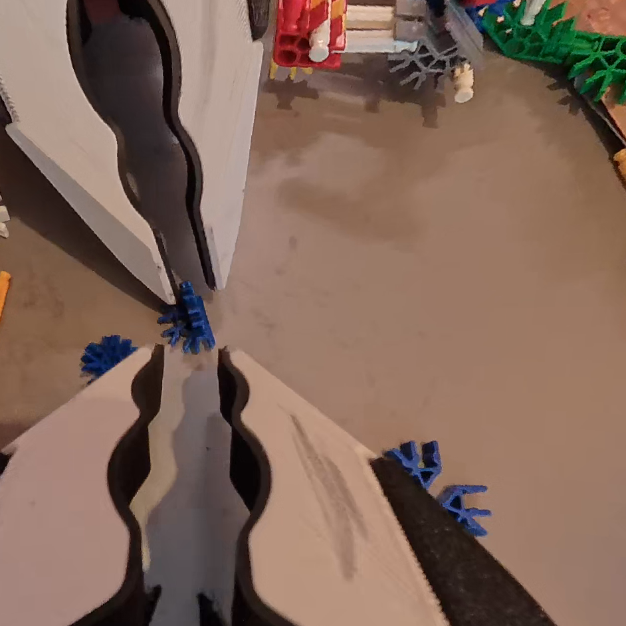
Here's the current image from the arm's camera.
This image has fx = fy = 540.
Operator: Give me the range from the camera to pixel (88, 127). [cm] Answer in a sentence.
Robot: From the viewpoint of this photo, pixel (88, 127) is 13.4 cm away.
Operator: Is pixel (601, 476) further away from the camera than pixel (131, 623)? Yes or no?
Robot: yes
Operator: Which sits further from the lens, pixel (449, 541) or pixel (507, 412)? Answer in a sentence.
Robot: Given pixel (507, 412) and pixel (449, 541), the farther one from the lens is pixel (507, 412).
